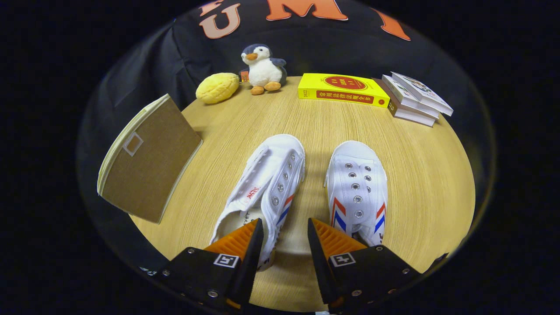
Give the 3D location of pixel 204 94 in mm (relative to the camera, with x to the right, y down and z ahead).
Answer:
(-285, -283, 399)

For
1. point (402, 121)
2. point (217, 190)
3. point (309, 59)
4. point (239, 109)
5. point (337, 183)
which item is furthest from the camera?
point (309, 59)

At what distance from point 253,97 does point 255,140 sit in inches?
9.62

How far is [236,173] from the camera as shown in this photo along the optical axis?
253 mm

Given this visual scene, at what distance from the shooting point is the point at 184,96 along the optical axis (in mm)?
731

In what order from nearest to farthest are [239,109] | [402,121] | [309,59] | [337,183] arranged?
[337,183] → [402,121] → [239,109] → [309,59]

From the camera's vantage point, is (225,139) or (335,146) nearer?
(335,146)

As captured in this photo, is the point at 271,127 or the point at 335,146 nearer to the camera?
the point at 335,146

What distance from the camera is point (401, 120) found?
0.905 feet

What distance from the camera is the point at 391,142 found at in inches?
9.38

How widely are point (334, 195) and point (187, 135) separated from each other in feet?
1.087

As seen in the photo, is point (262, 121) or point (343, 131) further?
point (262, 121)

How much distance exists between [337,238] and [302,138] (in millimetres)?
221

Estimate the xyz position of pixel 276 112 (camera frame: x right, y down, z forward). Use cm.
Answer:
(-2.0, -14.9, 34.8)

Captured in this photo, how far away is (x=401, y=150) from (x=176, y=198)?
489 millimetres

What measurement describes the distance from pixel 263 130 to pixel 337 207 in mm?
246

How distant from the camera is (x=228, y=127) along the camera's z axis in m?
0.346

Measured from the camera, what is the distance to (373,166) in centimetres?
16.2

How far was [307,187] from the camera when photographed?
8.51 inches

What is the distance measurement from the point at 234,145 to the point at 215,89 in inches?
11.65

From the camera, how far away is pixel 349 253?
0.222 ft

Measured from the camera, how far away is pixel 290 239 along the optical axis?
172 mm

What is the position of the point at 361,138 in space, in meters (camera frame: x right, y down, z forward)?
(0.155, -0.057, 0.257)
